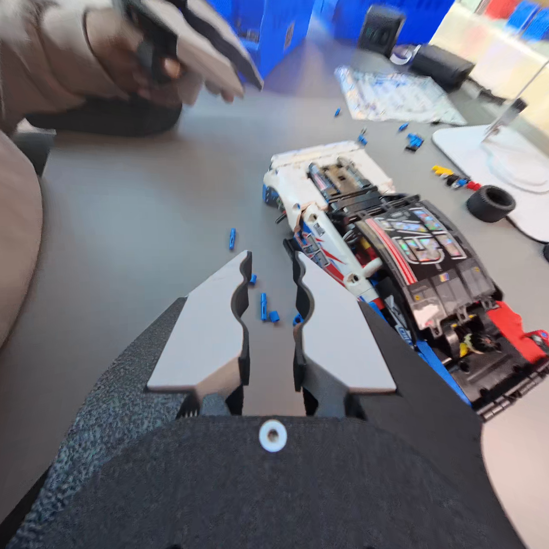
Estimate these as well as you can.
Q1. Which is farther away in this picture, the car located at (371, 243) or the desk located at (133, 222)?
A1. the desk

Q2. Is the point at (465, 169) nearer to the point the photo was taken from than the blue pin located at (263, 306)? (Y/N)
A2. N

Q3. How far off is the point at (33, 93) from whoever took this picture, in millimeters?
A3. roughly 259 mm

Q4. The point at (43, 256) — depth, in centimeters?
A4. roughly 20.7 cm

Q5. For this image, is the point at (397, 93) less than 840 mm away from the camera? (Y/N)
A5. Y

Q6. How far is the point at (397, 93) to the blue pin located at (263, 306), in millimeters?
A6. roughly 483 mm

